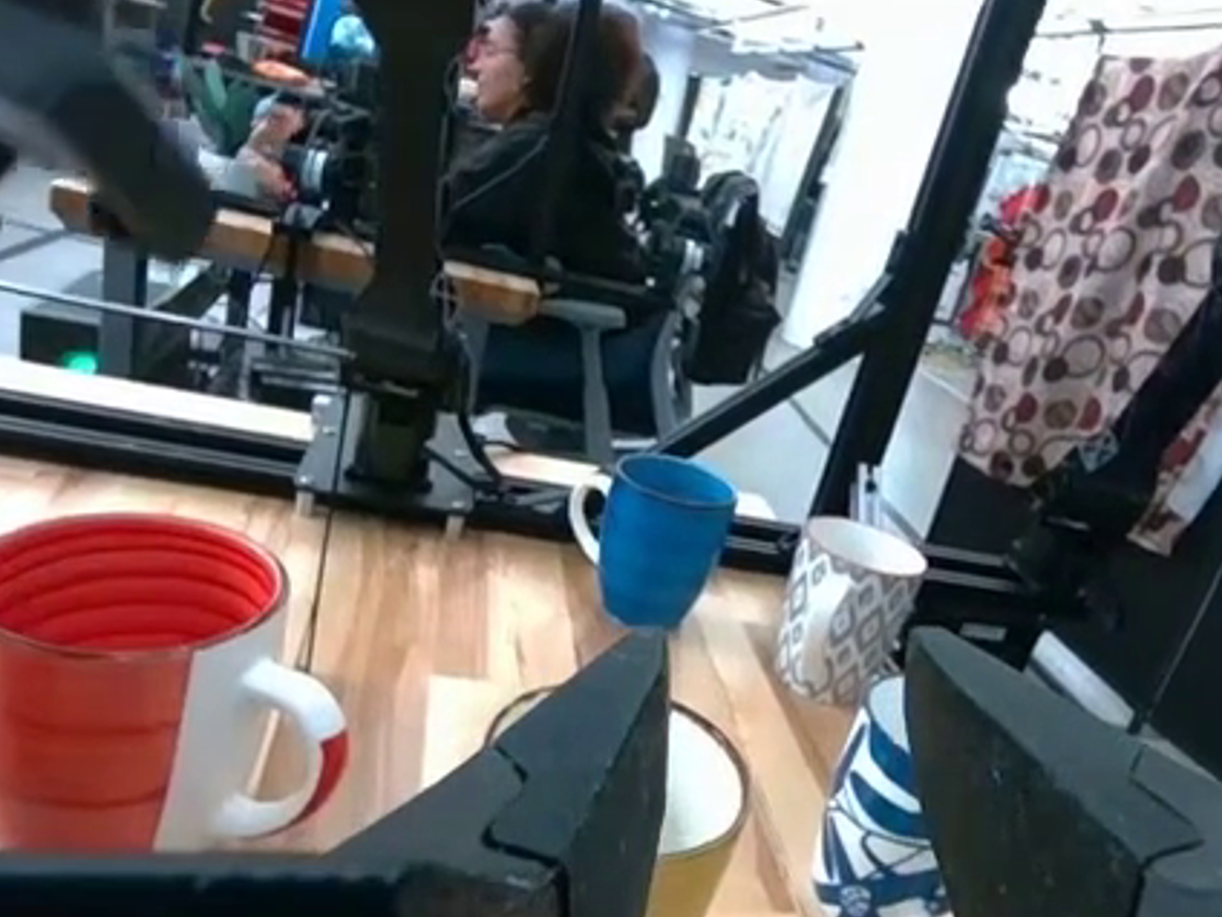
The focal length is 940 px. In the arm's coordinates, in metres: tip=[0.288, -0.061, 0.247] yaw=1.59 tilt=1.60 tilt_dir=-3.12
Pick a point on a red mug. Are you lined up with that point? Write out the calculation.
Red mug: at (113, 676)
Spot straight below the gripper: below the image
Gap right in the image: about -0.150 m
Gap up in the image: about 0.124 m
Image right, in the arm's axes = (cos(yaw), sin(yaw)) = (cos(1.59), sin(1.59)) = (-0.019, 1.000)
Image up, in the arm's axes = (-sin(yaw), cos(yaw)) = (-1.000, -0.019)
Move = gap right * image right + gap up * image up = -0.150 * (-0.019, 1.000) + 0.124 * (-1.000, -0.019) = (-0.121, -0.152) m
Target = tip + move = (0.288, -0.061) + (-0.121, -0.152) = (0.167, -0.213) m
Distance to move = sqrt((-0.121)^2 + (-0.152)^2) = 0.194 m
Lined up (within 0.02 m)? 0.194 >= 0.02, so no
